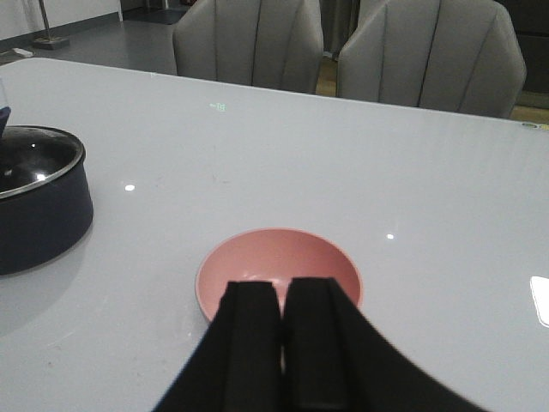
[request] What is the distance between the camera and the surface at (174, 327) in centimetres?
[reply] about 37.3cm
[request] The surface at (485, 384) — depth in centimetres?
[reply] about 33.8cm
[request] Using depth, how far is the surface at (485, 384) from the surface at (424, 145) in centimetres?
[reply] about 44.5cm
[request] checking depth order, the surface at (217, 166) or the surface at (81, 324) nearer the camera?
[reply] the surface at (81, 324)
